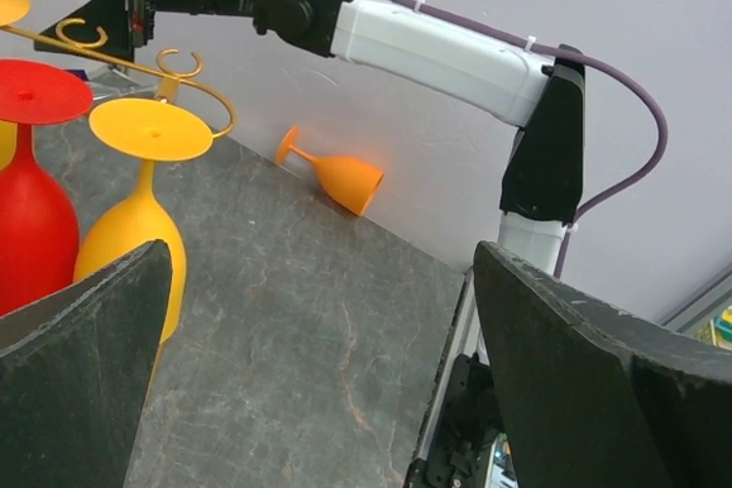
In the left-right direction, the free gold hook seen at x=73, y=20 is displaced from the claw by 9 in left.
Looking down the gripper's axis, the fingertips are behind the free gold hook seen at x=73, y=20 by 14 in.
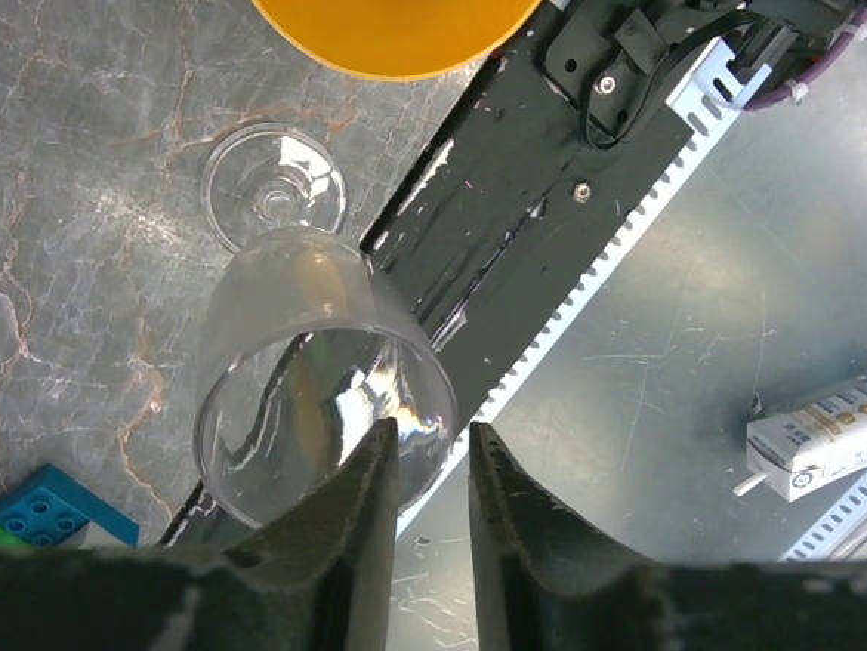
Looking down the gripper's axis, the fingertips are behind the yellow bowl seen at x=395, y=40 by 3 in.
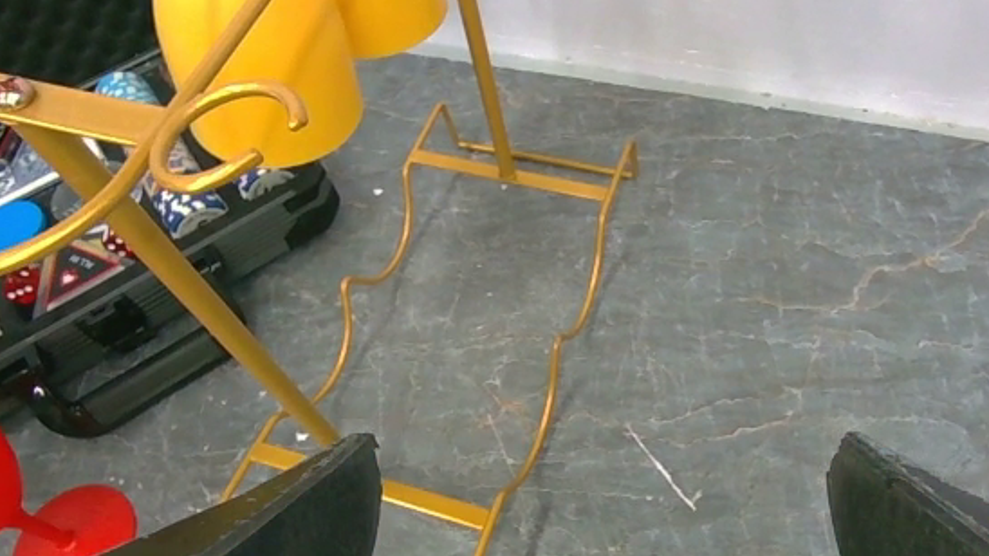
Looking down the gripper's axis, the fingertips are behind the rack seen at x=60, y=114 by 3 in.
